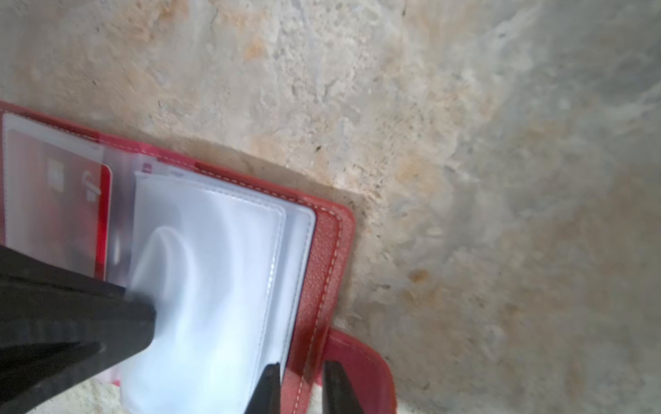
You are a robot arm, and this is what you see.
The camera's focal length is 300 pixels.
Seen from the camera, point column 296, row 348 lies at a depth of 10.7 cm.
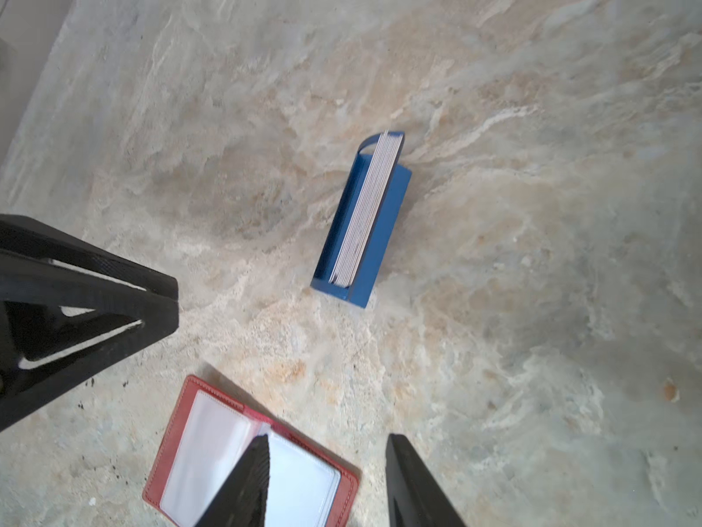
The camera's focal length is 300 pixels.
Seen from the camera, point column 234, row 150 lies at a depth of 29.8 cm.
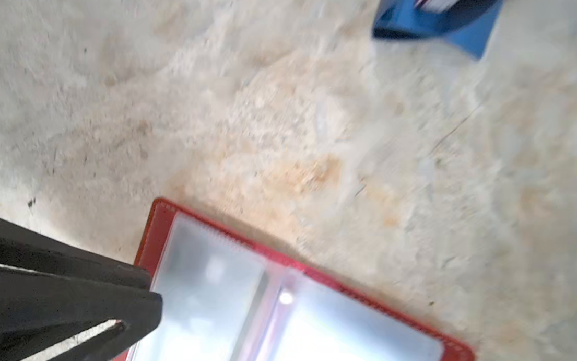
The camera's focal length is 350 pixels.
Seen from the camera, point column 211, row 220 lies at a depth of 17.7 cm.
